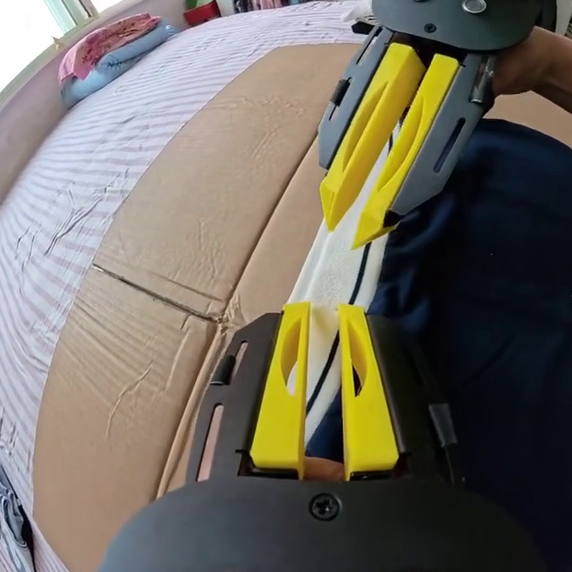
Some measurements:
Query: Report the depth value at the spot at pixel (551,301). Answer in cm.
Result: 20.6cm
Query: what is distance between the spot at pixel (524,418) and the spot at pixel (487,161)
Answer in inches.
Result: 14.4in
